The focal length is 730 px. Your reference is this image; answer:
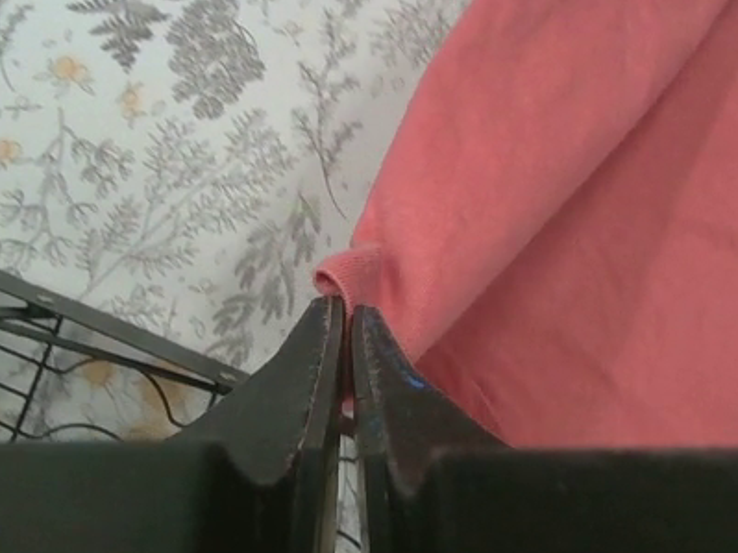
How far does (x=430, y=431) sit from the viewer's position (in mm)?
83

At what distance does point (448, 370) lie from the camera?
1.158ft

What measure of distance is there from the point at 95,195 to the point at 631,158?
0.928 feet

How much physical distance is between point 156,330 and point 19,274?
85 millimetres

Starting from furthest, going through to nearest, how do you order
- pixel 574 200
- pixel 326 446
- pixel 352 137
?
1. pixel 352 137
2. pixel 574 200
3. pixel 326 446

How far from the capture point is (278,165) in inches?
15.16

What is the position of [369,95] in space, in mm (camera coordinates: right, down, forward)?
(0, -97, 382)

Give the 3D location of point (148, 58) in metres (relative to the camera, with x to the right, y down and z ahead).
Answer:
(-0.122, -0.121, 0.393)

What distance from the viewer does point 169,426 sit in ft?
1.25

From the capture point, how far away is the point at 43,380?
0.39m

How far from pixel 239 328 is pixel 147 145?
4.44 inches

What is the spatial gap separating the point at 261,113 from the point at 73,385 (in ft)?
0.58

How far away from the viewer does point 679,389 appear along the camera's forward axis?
0.36m

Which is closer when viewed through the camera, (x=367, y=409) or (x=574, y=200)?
(x=367, y=409)

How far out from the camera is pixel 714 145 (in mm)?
361

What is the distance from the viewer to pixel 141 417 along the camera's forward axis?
1.258 feet

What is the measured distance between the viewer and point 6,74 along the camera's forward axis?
0.40 m

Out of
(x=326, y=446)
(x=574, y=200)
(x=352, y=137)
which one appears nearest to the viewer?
(x=326, y=446)

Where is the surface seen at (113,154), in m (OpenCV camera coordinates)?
(-0.141, -0.067, 0.393)

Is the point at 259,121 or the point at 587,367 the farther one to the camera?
the point at 259,121

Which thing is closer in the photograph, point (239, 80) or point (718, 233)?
point (718, 233)

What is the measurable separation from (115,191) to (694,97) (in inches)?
12.06

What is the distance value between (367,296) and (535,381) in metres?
0.22
